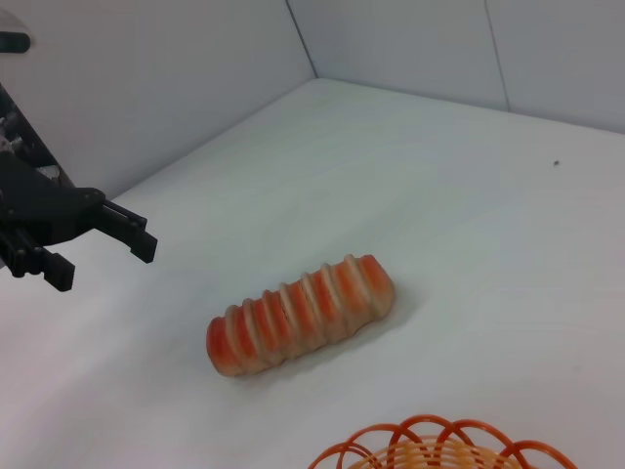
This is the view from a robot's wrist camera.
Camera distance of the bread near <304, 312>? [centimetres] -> The bread near <304, 312> sits about 42.1 centimetres away.
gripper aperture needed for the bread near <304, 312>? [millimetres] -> Probably around 55 millimetres.
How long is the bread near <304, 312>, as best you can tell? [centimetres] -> About 14.1 centimetres.
